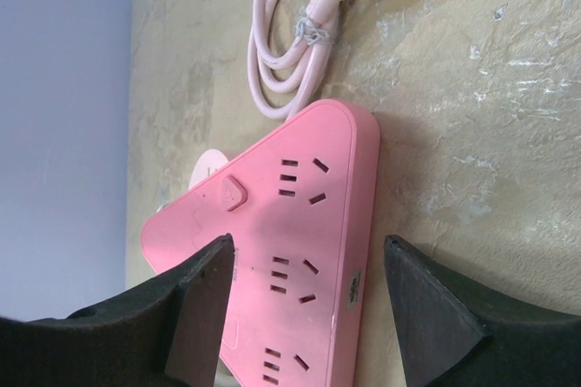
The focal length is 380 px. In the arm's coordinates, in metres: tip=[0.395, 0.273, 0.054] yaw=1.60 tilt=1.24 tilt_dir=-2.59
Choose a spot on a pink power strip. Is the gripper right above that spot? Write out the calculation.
Pink power strip: pixel (287, 198)
Going straight down, the gripper lands at: (318, 250)
Offset right in the image ≈ -0.010 m
Offset up in the image ≈ 0.021 m
Image right, in the arm's axes = (cos(yaw), sin(yaw)) = (cos(1.60), sin(1.60)) = (-0.029, 1.000)
Image up, in the arm's axes = (-sin(yaw), cos(yaw)) = (-1.000, -0.029)
Move = offset right × image right + offset up × image up = -0.010 × (-0.029, 1.000) + 0.021 × (-1.000, -0.029) = (-0.021, -0.011) m
Target = tip + move = (0.395, 0.273) + (-0.021, -0.011) = (0.374, 0.262) m
Distance to move = √((-0.021)² + (-0.011)²) = 0.024 m
Lined up (within 0.02 m)? 0.024 ≥ 0.02, so no
